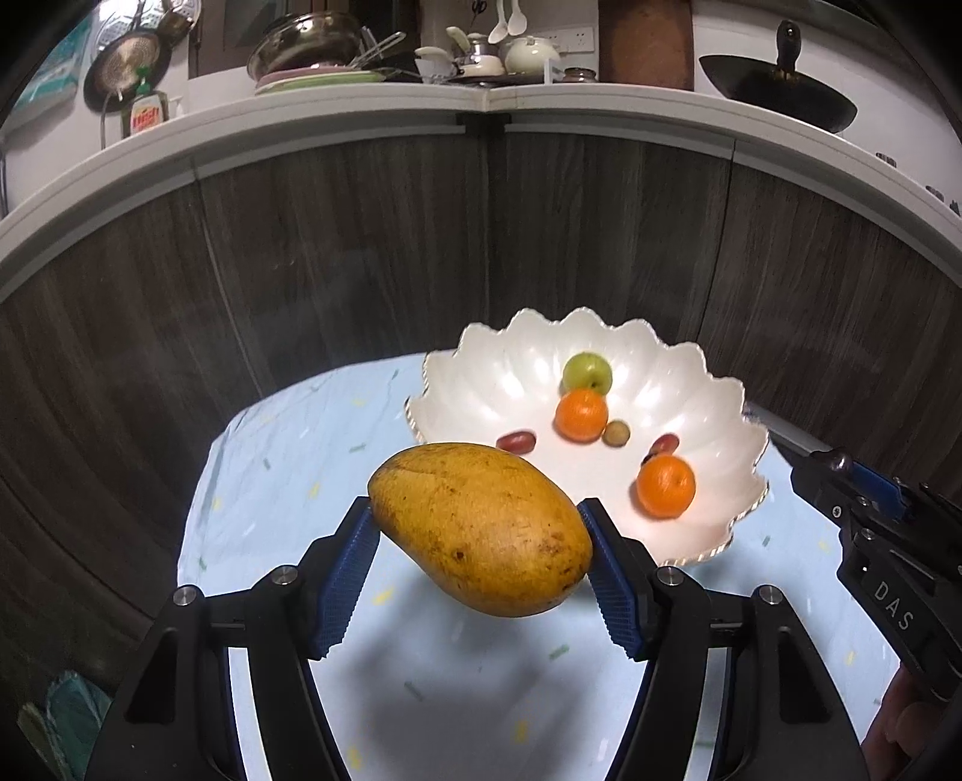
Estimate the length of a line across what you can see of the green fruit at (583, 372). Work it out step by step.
Physical size ~ 4.6 cm
Edge pixels: (563, 370), (612, 375)
Size in pixels = sqrt((612 - 563)**2 + (375 - 370)**2) = 49 px
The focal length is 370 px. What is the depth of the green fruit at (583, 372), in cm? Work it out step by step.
Distance = focal length * physical size / size in pixels = 370 * 4.6 / 49 = 34.7 cm
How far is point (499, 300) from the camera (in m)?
0.669
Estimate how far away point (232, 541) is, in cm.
23.2
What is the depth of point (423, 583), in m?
0.223
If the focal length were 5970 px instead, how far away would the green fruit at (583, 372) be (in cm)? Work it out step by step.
Distance = focal length * physical size / size in pixels = 5970 * 4.6 / 49 = 560.4 cm
